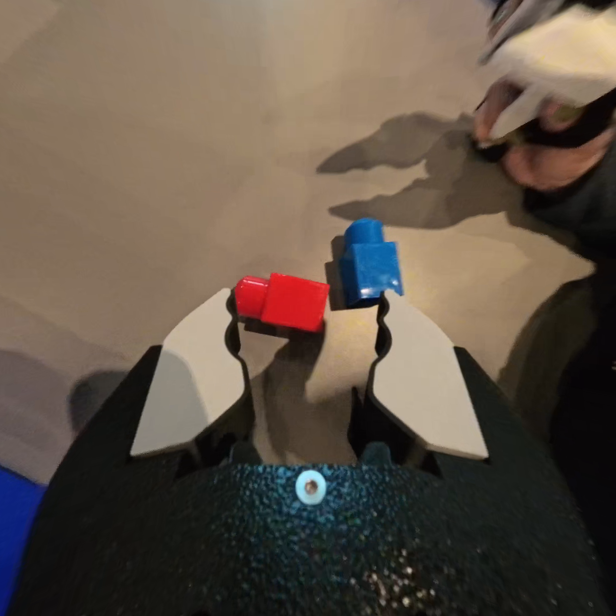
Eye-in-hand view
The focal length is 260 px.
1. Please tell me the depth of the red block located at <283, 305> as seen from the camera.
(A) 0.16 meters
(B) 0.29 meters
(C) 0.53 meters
(A)
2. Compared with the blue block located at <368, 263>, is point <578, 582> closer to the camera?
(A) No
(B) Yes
(B)
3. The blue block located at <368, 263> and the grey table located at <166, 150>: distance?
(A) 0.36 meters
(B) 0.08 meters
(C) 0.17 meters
(C)
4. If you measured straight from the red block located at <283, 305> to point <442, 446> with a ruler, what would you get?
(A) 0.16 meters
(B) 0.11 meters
(B)
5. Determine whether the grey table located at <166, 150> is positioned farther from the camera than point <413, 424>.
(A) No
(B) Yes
(B)
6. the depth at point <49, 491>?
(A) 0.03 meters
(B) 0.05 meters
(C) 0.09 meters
(B)
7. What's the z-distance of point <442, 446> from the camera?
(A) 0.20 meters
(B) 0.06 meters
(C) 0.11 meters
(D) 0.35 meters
(B)
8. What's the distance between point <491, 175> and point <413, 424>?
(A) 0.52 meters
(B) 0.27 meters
(B)
